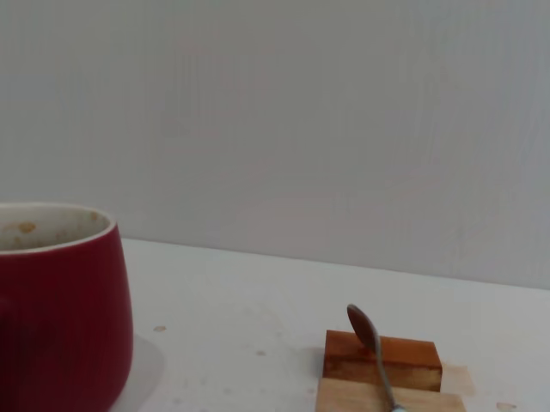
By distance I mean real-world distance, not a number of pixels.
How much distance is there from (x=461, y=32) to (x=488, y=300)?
0.662 ft

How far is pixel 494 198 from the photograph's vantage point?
41.3cm

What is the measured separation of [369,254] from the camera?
446 millimetres

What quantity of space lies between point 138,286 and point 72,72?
19.5 centimetres

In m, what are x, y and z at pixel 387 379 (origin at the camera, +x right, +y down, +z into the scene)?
(0.054, 0.088, 0.267)

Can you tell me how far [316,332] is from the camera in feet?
1.087

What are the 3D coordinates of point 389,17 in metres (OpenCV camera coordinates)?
(0.080, -0.140, 0.386)

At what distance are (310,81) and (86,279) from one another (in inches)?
10.15

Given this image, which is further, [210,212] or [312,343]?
[210,212]

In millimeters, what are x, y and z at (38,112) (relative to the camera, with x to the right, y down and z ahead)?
(-212, -84, 460)

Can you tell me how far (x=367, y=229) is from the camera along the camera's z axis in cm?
43.9

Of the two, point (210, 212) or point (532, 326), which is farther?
point (210, 212)

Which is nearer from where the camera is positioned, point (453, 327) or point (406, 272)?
point (453, 327)

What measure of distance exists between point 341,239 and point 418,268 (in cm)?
6.9

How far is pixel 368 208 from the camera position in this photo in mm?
433

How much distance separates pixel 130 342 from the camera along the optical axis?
0.253 m

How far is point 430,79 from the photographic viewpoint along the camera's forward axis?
15.52 inches

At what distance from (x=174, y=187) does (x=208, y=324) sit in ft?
0.539

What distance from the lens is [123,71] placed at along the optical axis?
1.424 feet

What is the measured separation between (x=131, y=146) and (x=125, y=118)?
2.5 cm

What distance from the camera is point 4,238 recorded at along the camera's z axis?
251mm
